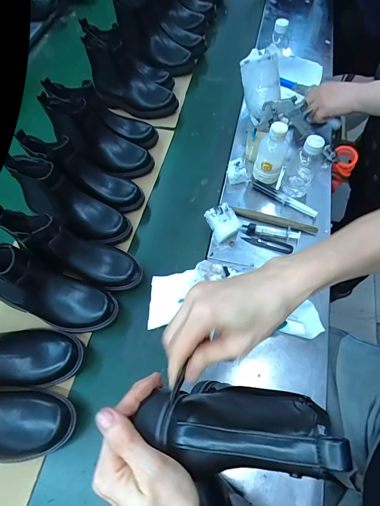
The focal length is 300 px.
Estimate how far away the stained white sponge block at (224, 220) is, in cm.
59.9
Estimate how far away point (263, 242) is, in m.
0.589
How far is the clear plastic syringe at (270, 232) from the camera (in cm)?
59.6
